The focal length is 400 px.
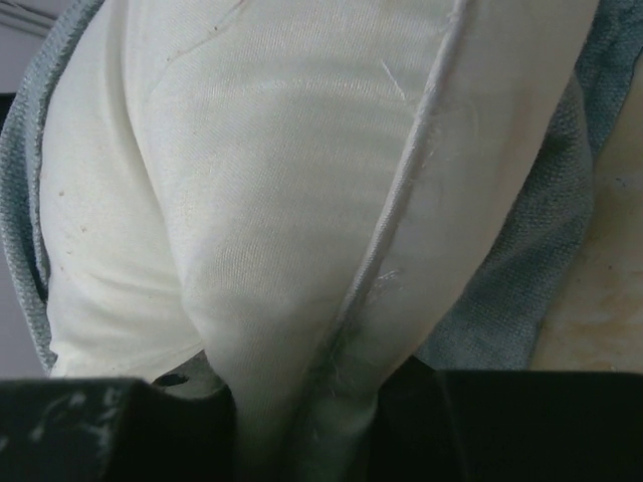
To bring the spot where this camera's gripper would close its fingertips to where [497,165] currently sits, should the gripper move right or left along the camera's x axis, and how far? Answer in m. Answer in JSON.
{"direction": "right", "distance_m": 0.045}

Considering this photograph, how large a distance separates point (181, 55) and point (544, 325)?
25.5 cm

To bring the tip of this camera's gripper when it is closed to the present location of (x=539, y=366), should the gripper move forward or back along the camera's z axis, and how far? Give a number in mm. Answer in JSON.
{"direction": "forward", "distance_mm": 102}

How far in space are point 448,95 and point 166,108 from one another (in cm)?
6.5

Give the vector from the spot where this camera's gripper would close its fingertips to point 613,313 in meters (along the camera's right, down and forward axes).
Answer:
(0.172, 0.020, 0.075)

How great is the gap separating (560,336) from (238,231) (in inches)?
9.50

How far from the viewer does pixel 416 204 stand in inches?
3.33

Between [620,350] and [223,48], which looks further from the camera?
[620,350]

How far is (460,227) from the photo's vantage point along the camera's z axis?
89 mm

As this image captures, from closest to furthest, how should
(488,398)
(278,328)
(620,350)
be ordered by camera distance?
(488,398) < (278,328) < (620,350)

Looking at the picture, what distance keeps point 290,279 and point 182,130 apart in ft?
0.15

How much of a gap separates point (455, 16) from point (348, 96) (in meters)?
0.03

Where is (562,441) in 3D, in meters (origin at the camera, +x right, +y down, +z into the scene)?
(0.019, 0.016, 0.031)

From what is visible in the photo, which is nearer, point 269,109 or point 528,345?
point 269,109

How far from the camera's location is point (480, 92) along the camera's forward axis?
8.6 centimetres

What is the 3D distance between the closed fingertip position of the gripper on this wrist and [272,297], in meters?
0.07

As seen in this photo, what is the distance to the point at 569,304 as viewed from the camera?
0.789ft

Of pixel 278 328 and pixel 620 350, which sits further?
pixel 620 350

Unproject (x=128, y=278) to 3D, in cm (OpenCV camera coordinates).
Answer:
(-7.6, 1.4, 15.4)

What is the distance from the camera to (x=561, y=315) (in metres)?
0.24

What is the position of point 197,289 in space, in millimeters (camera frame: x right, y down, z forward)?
(-25, 9, 79)

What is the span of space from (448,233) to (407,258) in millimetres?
12

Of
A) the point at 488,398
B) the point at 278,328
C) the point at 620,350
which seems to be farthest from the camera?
the point at 620,350

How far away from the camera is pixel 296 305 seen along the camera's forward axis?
0.251 feet

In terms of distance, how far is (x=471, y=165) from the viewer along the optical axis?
0.09 metres

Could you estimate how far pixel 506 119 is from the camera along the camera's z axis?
0.09 m

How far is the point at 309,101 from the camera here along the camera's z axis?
8.2 cm
